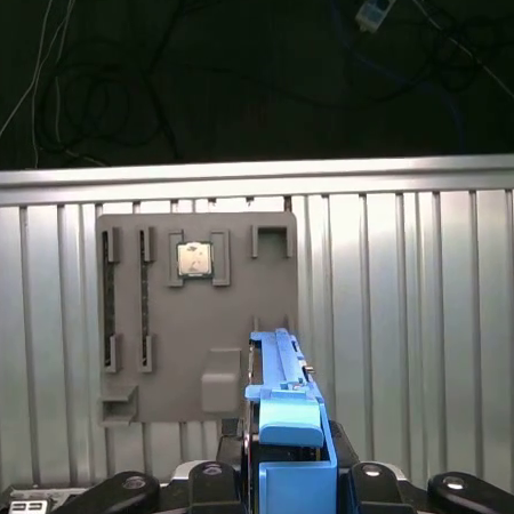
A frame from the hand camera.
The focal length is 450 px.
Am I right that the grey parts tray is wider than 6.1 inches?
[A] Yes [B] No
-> [A] Yes
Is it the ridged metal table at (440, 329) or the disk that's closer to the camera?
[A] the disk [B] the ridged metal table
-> [A] the disk
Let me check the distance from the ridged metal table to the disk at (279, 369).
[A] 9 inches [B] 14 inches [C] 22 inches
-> [B] 14 inches
